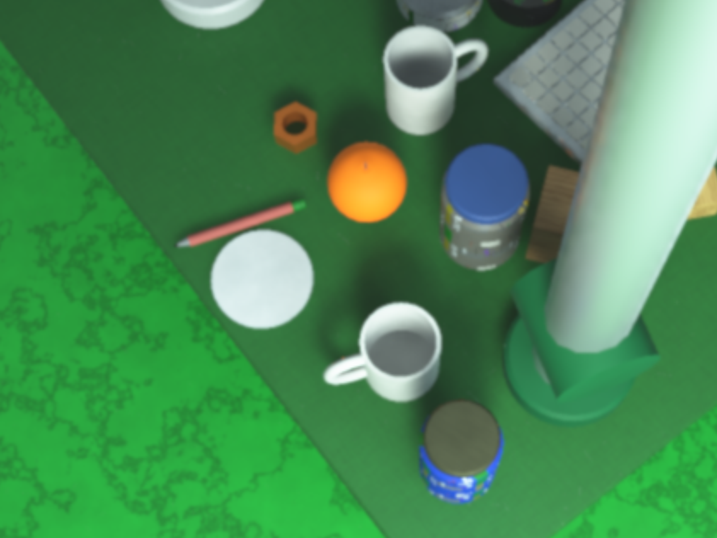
Along the camera's viewing axis, the surface at (528, 520) is 1.18 m out.
Along the camera's viewing axis, the jar at (458, 450) is 1.07 m out.
Along the camera's viewing axis, the surface at (401, 293) is 1.25 m out.
Along the camera's viewing axis, the surface at (174, 249) is 1.27 m out.
Along the camera's viewing axis, the surface at (210, 29) is 1.34 m out.
Along the camera's viewing axis, the surface at (510, 358) is 1.19 m out.
